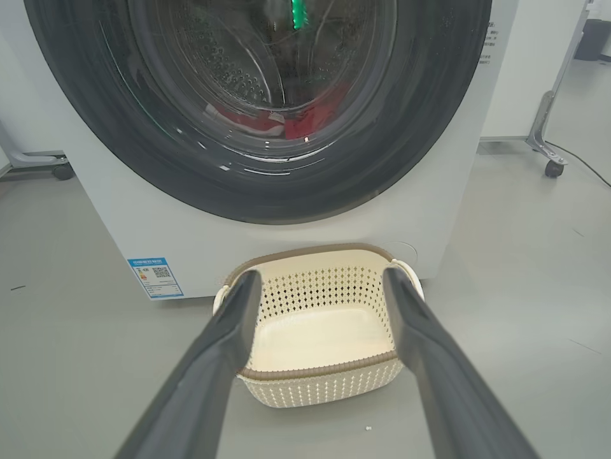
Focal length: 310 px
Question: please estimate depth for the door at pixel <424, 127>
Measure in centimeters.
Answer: Close to 37.2 cm.

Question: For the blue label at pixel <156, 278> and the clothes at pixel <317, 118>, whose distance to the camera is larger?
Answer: The blue label is further.

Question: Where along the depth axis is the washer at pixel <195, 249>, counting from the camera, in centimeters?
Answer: Around 50.9 cm.

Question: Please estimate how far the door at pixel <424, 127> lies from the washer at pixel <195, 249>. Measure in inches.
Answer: Looks like 15.0 in.

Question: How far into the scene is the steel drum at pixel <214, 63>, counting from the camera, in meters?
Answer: 0.418 m from the camera.

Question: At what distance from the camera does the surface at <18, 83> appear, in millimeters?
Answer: The camera is 845 mm from the surface at <18, 83>.

